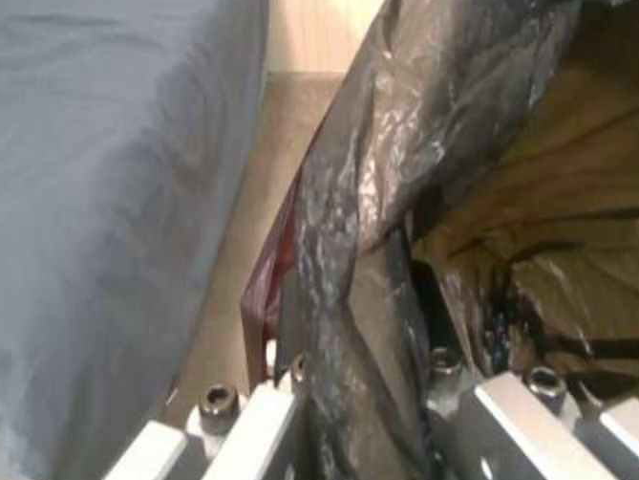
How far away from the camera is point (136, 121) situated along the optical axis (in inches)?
19.23

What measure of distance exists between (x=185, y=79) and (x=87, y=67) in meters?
0.120

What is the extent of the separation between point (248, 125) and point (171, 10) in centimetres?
18.9

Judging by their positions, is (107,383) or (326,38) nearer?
(107,383)

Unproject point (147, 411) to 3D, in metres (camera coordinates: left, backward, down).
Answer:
(0.182, -0.488, 0.136)

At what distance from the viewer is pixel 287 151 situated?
970 millimetres

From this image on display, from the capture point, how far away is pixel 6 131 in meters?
0.487

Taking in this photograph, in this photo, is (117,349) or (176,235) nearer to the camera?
(117,349)

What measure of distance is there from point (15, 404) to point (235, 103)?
457mm

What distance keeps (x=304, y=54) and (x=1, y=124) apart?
0.687 metres

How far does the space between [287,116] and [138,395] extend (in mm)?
674

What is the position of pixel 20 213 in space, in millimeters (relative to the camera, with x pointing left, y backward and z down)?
(268, -409, -18)

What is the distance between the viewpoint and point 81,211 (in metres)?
0.413

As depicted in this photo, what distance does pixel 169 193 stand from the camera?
20.02 inches

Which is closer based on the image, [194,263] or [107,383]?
[107,383]

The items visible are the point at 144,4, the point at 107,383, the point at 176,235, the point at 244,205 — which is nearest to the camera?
the point at 107,383

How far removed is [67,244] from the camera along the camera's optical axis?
393 mm

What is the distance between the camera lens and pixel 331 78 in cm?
109.9

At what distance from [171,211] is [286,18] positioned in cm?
61.8

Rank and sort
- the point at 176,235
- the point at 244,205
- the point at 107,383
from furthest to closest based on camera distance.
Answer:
the point at 244,205 > the point at 176,235 > the point at 107,383

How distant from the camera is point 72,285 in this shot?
38.0 cm

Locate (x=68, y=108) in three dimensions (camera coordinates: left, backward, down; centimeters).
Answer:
(27.7, -50.4, -10.8)

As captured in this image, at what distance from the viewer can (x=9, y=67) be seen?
22.38 inches
